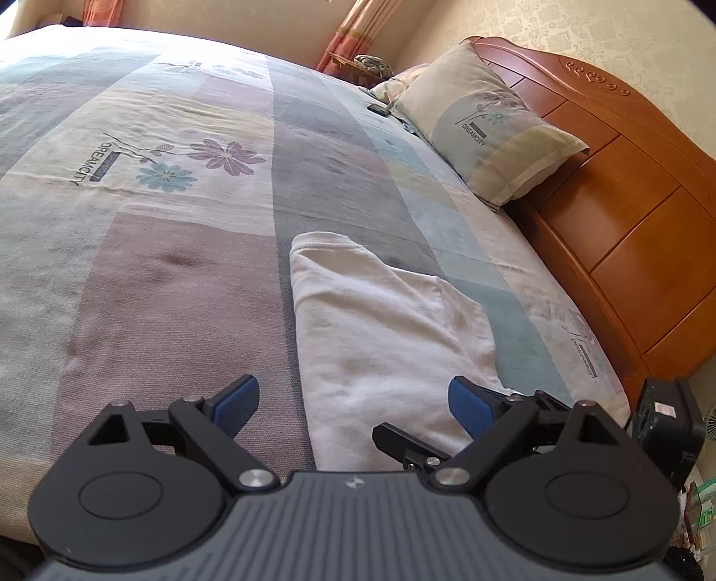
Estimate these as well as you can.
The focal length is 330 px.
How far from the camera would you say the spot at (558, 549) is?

0.036 m

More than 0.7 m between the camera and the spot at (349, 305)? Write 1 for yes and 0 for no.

0

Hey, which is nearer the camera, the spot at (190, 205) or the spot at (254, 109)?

the spot at (190, 205)

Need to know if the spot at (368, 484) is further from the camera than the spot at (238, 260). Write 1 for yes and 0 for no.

0

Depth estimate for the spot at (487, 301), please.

0.467 m

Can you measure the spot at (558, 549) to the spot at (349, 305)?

0.250 m

